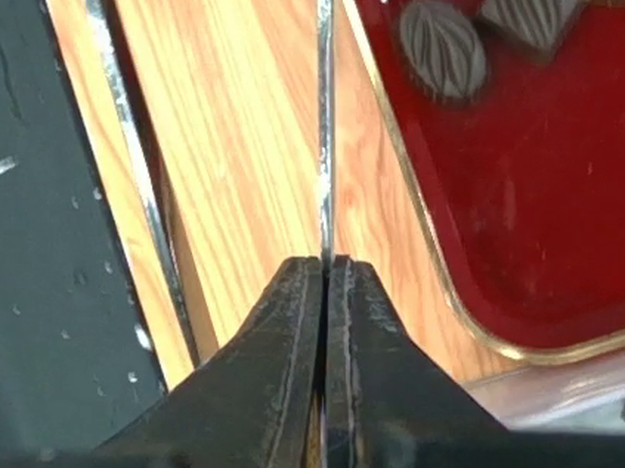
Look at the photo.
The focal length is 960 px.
Relative to the camera, pixel (9, 189) sits at a depth of 30.9 centimeters.
For pixel (39, 298) versus pixel (381, 294), closer to the camera is pixel (381, 294).
Pixel (495, 279) appears at a camera distance of 28.8 centimeters.
Straight-line distance, pixel (154, 242) to pixel (495, 279): 10.4 centimeters.
The image puts pixel (154, 242) at a depth of 29.2 centimeters.
The distance from the camera to pixel (514, 391) is 26.1 centimeters.
Looking through the camera, pixel (173, 102) is about 30.3 centimeters away.
